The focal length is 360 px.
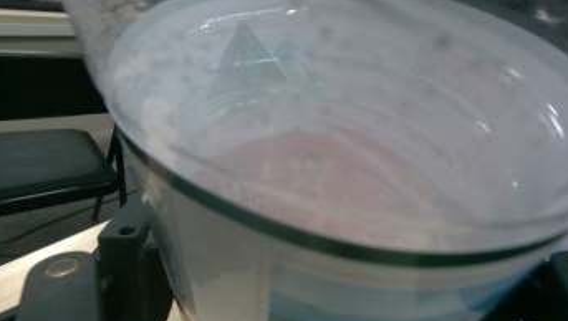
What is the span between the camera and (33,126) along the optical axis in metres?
1.393

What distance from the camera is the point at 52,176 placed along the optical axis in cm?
93.0

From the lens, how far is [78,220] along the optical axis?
1416 mm

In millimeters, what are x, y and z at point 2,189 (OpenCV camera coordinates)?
(-689, 71, 839)

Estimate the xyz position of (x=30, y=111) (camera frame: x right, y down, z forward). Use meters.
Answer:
(-0.594, -0.115, 0.811)

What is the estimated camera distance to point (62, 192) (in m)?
0.917

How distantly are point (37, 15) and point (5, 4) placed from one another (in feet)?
0.513

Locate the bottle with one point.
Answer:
(346,161)

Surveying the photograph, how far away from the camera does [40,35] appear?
4.157 feet

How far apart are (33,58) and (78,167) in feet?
1.172

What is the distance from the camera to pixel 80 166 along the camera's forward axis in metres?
1.005

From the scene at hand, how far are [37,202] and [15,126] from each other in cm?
66.8

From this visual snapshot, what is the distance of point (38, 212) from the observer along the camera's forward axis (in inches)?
55.40

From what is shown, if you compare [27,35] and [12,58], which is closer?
[12,58]

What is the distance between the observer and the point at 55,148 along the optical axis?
1056 millimetres

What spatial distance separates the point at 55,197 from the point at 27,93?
0.283 m
